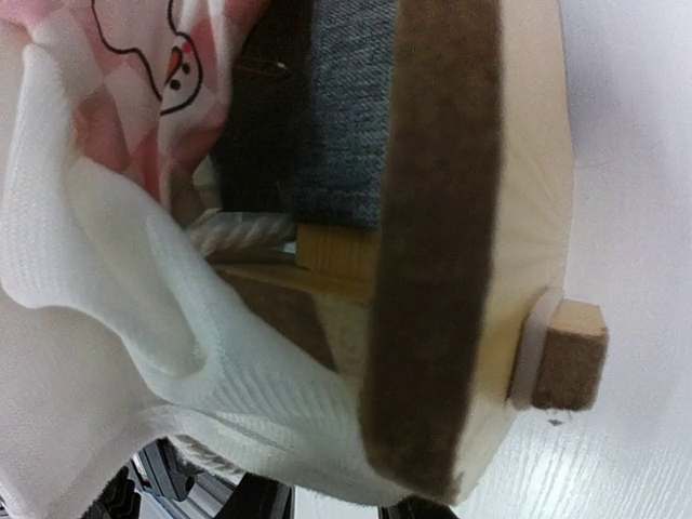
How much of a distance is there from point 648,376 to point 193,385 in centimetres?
13.3

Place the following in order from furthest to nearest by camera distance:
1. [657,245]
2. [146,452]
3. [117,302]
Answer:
[146,452]
[657,245]
[117,302]

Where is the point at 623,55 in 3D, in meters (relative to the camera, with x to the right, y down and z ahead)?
(0.101, -0.073, 0.091)

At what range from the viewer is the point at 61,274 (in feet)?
0.160

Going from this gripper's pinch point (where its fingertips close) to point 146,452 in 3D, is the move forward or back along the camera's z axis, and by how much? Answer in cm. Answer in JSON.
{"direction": "forward", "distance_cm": 3.2}

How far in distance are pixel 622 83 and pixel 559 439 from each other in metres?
0.129

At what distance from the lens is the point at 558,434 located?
0.357 ft

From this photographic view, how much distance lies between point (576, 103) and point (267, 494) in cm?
14.9

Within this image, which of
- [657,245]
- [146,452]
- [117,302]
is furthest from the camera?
[146,452]

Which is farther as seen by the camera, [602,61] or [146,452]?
[146,452]

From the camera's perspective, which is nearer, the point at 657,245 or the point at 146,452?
the point at 657,245

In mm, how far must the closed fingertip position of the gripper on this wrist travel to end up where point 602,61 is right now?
156

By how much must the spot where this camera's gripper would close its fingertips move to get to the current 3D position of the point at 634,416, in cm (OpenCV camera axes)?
(10.2, 0.2, -0.2)

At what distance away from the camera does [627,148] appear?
9.4cm

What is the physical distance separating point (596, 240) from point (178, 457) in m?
0.171

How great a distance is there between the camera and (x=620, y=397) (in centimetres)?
9.6

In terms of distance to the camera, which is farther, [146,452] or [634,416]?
[146,452]

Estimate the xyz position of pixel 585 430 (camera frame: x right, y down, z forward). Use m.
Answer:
(0.088, 0.061, 0.102)

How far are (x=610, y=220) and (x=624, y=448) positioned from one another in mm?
81

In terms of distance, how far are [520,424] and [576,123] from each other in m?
0.110

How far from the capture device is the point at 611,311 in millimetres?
100

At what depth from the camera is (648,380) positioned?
0.294 ft

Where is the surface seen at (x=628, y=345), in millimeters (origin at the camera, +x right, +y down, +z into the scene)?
(96, 28, 95)

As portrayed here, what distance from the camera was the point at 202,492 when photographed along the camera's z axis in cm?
25.5

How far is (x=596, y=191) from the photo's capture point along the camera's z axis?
0.337 feet

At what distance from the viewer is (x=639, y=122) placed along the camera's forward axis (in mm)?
90

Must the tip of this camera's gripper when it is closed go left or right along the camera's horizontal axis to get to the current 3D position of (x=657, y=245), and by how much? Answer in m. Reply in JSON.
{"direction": "right", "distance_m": 0.104}
